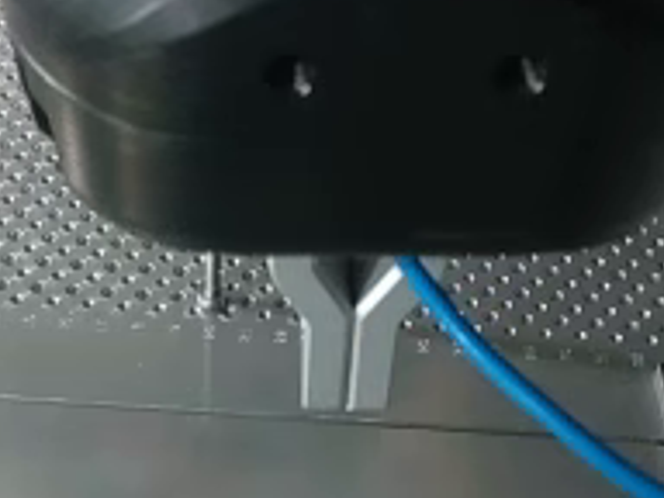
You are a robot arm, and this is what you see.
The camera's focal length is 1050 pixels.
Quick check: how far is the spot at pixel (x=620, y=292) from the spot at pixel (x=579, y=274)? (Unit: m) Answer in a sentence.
The spot at pixel (x=620, y=292) and the spot at pixel (x=579, y=274) sit about 0.026 m from each other.
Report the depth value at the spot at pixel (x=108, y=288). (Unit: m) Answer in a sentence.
The camera sees the spot at pixel (x=108, y=288) at a depth of 0.593 m.
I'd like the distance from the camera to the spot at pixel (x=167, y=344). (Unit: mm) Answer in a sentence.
The camera is separated from the spot at pixel (x=167, y=344) by 569 mm.
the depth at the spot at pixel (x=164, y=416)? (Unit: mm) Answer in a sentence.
The distance from the camera to the spot at pixel (x=164, y=416) is 533 mm.
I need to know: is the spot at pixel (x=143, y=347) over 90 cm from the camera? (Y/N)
N
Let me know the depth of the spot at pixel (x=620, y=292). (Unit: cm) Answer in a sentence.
Relative to the camera, the spot at pixel (x=620, y=292) sits at a depth of 63.1 cm.
